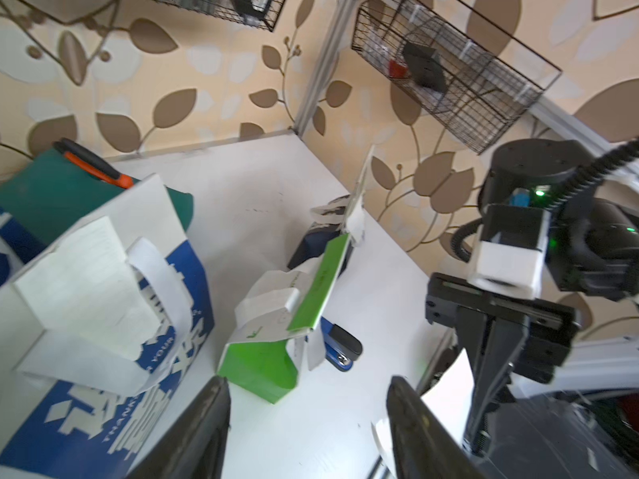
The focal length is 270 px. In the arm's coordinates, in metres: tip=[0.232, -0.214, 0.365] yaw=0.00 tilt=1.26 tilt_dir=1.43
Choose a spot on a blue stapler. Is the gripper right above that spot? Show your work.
Blue stapler: at (342, 348)
Spot straight below the gripper: (199, 476)
Offset right in the image ≈ 0.189 m
Offset up in the image ≈ 0.160 m
Image right, in the arm's axes = (cos(yaw), sin(yaw)) = (cos(0.00), sin(0.00)) = (1.000, 0.000)
Image up, in the arm's axes = (-sin(yaw), cos(yaw)) = (0.000, 1.000)
Move = offset right × image right + offset up × image up = 0.189 × (1.000, 0.000) + 0.160 × (0.000, 1.000) = (0.189, 0.160) m
New position = tip + move = (0.232, -0.214) + (0.189, 0.160) = (0.421, -0.054) m
Length of the move = √(0.189² + 0.160²) = 0.248 m
Lined up (within 0.02 m)? 0.248 ≥ 0.02, so no
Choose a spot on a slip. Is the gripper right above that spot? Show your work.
Slip: at (92, 281)
Spot straight below the gripper: (199, 476)
Offset right in the image ≈ -0.127 m
Offset up in the image ≈ 0.090 m
Image right, in the arm's axes = (cos(yaw), sin(yaw)) = (cos(0.00), sin(0.00)) = (1.000, 0.000)
Image up, in the arm's axes = (-sin(yaw), cos(yaw)) = (0.000, 1.000)
Move = offset right × image right + offset up × image up = -0.127 × (1.000, 0.000) + 0.090 × (0.000, 1.000) = (-0.127, 0.090) m
New position = tip + move = (0.232, -0.214) + (-0.127, 0.090) = (0.105, -0.124) m
Length of the move = √((-0.127)² + 0.090²) = 0.156 m
Lined up (within 0.02 m)? 0.156 ≥ 0.02, so no
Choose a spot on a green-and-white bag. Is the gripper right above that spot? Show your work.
Green-and-white bag: at (270, 356)
Spot straight below the gripper: (199, 476)
Offset right in the image ≈ 0.043 m
Offset up in the image ≈ 0.097 m
Image right, in the arm's axes = (cos(yaw), sin(yaw)) = (cos(0.00), sin(0.00)) = (1.000, 0.000)
Image up, in the arm's axes = (-sin(yaw), cos(yaw)) = (0.000, 1.000)
Move = offset right × image right + offset up × image up = 0.043 × (1.000, 0.000) + 0.097 × (0.000, 1.000) = (0.043, 0.097) m
New position = tip + move = (0.232, -0.214) + (0.043, 0.097) = (0.275, -0.117) m
Length of the move = √(0.043² + 0.097²) = 0.106 m
Lined up (within 0.02 m)? 0.106 ≥ 0.02, so no
